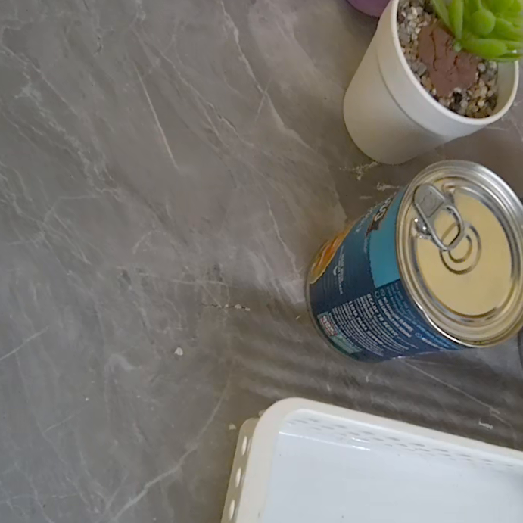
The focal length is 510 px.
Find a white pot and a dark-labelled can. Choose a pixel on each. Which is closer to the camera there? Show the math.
White pot: at (400, 124), depth ≈ 31.1 cm
Dark-labelled can: at (424, 281), depth ≈ 23.2 cm
Compare the depths: 23.2 < 31.1
Closer to the camera: dark-labelled can
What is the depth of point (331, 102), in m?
0.359
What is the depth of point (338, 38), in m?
0.372
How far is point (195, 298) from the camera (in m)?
0.294
